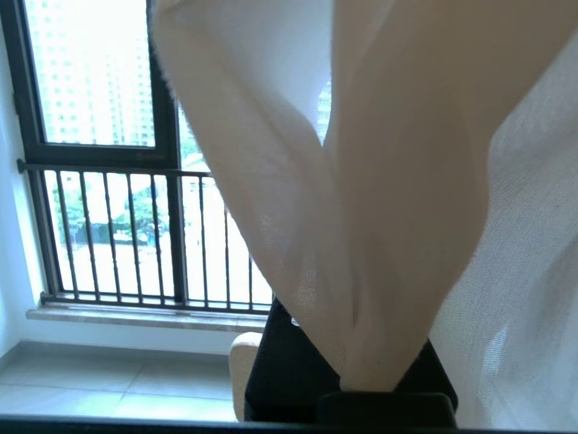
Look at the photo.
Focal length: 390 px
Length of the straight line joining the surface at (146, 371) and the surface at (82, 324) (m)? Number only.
0.44
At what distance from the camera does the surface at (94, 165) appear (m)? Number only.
2.04
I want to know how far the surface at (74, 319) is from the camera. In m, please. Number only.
2.14
